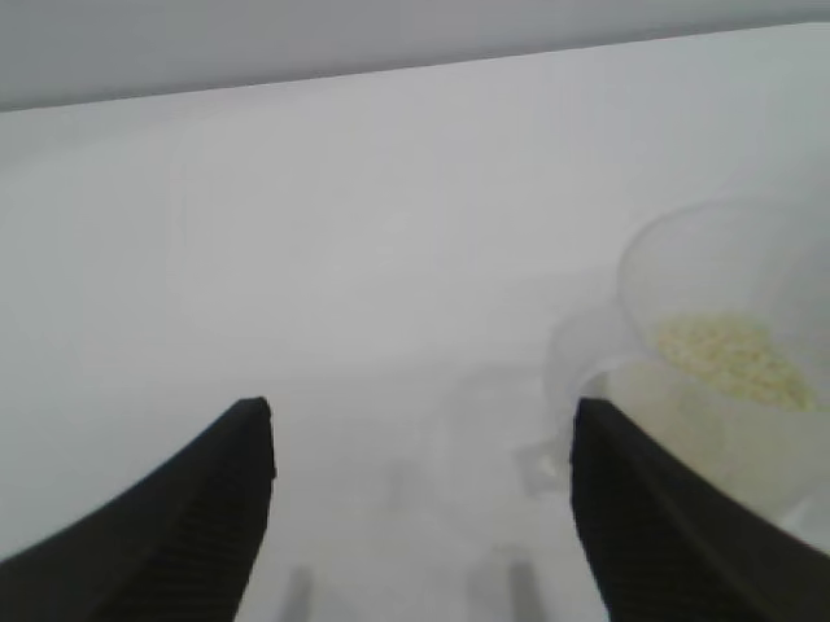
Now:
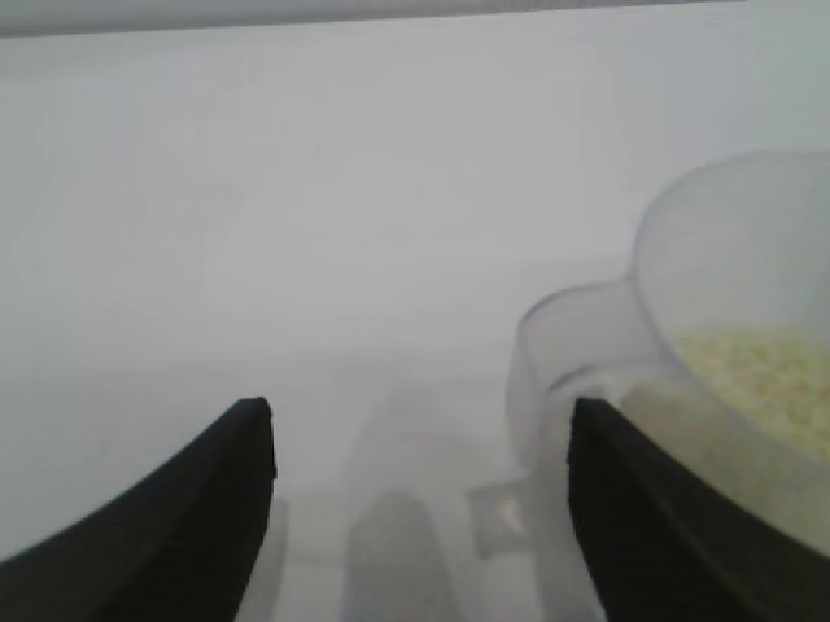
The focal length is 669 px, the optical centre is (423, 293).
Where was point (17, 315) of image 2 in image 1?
[147, 324]
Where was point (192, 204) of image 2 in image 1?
[258, 226]
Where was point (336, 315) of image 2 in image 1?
[389, 296]
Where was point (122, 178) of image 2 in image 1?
[196, 211]
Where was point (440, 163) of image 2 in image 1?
[447, 172]
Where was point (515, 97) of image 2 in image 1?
[499, 110]
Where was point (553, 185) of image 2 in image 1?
[540, 179]
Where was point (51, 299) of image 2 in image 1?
[169, 310]
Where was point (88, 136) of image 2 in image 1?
[159, 181]
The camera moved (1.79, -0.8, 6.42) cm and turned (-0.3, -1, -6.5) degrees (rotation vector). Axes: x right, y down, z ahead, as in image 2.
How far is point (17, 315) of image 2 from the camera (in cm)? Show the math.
In image 1: (147, 324)
Lens distortion: small
Without the rotation = (147, 324) rotated by (0.3, 1, 6.5) degrees = (159, 290)
Parallax in x = 159 − 17 = 142 px
Pixels from centre = 159 − 423 = -264 px
Depth = (focal length × move right − pixels from centre × move ahead) ÷ parallax = (669 × 1.79 − (-264) × 6.42) ÷ 142 = (1197.51 − (-1694.88)) ÷ 142 = 2892.39 ÷ 142 = 20.4 cm
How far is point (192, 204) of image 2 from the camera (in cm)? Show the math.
In image 1: (258, 226)
Lens distortion: small
Without the rotation = (258, 226) rotated by (0.3, 1, 6.5) degrees = (279, 205)
Parallax in x = 279 − 192 = 87 px
Pixels from centre = 279 − 423 = -144 px
Depth = (focal length × move right − pixels from centre × move ahead) ÷ parallax = (669 × 1.79 − (-144) × 6.42) ÷ 87 = (1197.51 − (-924.48)) ÷ 87 = 2121.99 ÷ 87 = 24.4 cm
